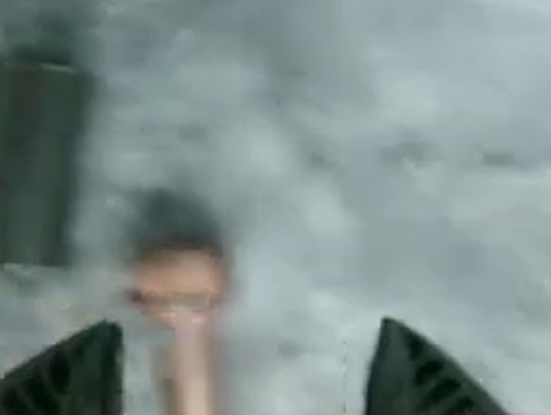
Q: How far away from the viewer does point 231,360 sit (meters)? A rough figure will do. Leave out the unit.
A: 0.17
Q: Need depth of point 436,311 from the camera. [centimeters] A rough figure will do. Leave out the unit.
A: 17
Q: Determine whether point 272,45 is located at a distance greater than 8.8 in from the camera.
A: No.
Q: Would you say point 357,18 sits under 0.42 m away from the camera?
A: Yes.
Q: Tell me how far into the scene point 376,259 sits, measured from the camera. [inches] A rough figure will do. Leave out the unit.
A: 7
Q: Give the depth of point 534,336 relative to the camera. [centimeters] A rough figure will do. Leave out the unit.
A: 18
